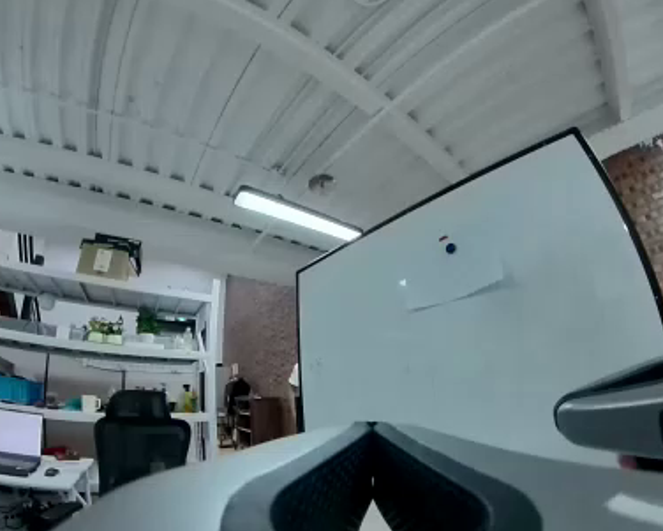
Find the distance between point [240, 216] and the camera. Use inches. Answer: Around 107.5 in.
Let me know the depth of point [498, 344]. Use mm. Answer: Around 536 mm.
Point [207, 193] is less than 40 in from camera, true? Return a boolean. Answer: False
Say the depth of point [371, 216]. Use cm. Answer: Around 292.8 cm.
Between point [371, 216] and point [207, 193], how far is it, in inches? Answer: Around 66.2 in.
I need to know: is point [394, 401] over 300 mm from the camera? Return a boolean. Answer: True
